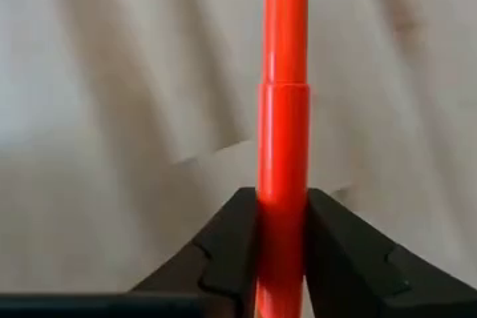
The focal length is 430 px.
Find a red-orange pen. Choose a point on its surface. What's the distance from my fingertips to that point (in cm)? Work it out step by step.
Where the fingertips would meet: at (287, 210), depth ≈ 11.0 cm
Red-orange pen: at (285, 89), depth ≈ 9.2 cm
Forward = object depth - fingertip depth = 9.2 - 11.0 = -1.8 cm
Right of the fingertips ≈ -0.2 cm
Down from the fingertips ≈ -2.9 cm
Straight-line distance = sqrt(forward^2 + right^2 + down^2) = sqrt((-1.8)^2 + (-0.2)^2 + (-2.9)^2) = 3.4 cm
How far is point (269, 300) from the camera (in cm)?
9.5
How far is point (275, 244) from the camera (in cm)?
9.4
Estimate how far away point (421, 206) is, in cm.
22.2
